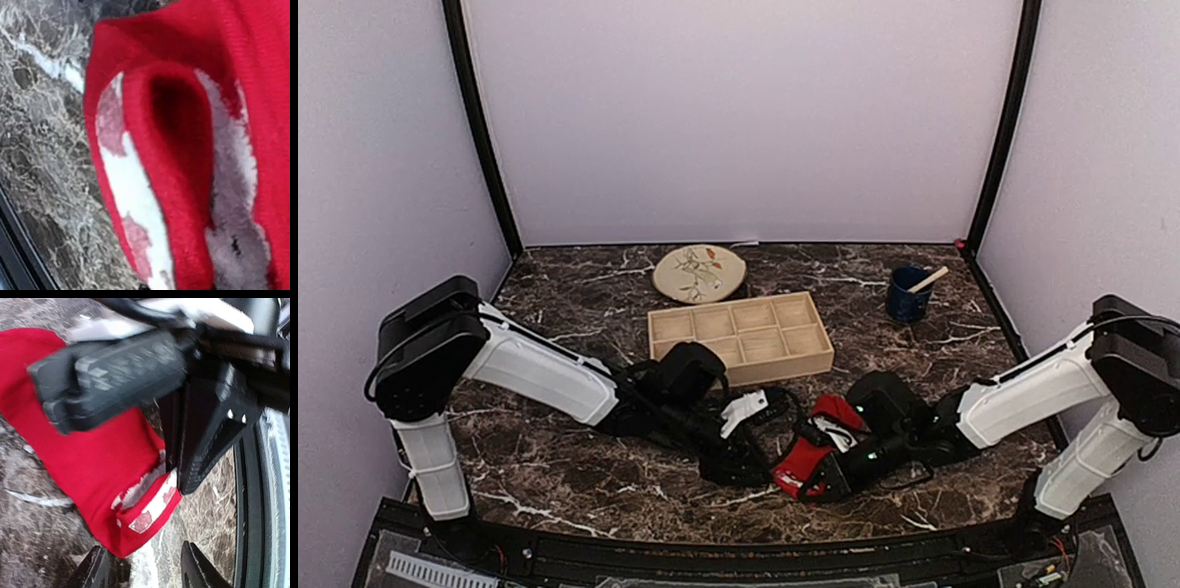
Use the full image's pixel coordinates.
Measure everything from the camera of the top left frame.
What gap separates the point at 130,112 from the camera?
6.6 centimetres

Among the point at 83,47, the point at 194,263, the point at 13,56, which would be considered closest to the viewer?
the point at 194,263

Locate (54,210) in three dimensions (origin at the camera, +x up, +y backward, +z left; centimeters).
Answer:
(-2.3, -14.0, 3.2)

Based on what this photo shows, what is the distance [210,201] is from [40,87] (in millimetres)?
83

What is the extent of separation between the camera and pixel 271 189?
0.067 metres

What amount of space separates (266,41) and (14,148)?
120 mm

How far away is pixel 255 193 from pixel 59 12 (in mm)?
84

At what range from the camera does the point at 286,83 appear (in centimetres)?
6.1

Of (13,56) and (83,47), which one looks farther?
(13,56)

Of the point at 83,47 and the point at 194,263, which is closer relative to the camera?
the point at 194,263

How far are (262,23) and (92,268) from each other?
9.7 centimetres

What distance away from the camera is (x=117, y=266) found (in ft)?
0.384

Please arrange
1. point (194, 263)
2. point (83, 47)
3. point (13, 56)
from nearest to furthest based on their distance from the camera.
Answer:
1. point (194, 263)
2. point (83, 47)
3. point (13, 56)

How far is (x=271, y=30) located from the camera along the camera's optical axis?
0.201 ft

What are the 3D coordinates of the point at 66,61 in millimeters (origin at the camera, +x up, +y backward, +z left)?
(25, -120, 24)

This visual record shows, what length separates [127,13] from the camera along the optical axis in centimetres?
9.7

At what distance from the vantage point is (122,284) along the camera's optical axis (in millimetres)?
118

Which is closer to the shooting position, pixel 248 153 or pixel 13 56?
pixel 248 153

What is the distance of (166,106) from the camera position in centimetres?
7.0

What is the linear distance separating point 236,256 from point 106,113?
0.036 meters

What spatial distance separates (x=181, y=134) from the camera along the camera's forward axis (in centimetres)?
7.1

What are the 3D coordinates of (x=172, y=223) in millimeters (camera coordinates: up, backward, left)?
(-13, -68, -5)

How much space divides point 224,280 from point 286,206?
0.019 metres
